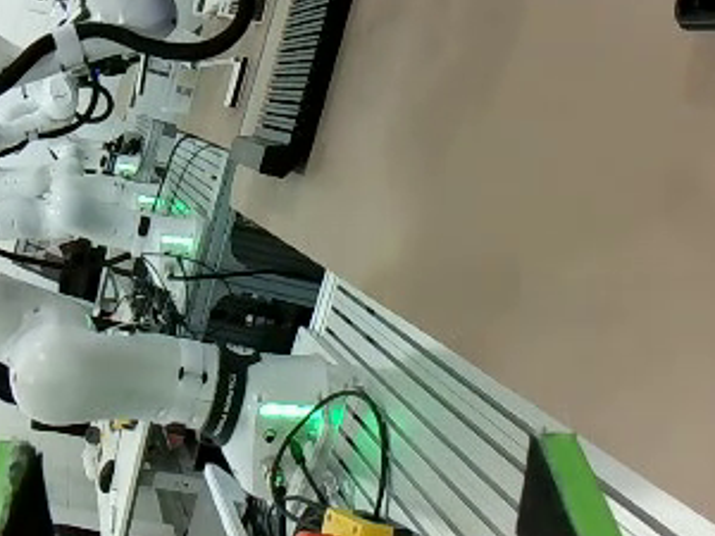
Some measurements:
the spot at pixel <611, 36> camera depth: 44.1 cm
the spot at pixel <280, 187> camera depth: 98.2 cm
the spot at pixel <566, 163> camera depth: 46.1 cm
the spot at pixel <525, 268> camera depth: 48.0 cm
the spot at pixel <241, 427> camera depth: 103.4 cm
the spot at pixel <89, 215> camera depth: 200.7 cm
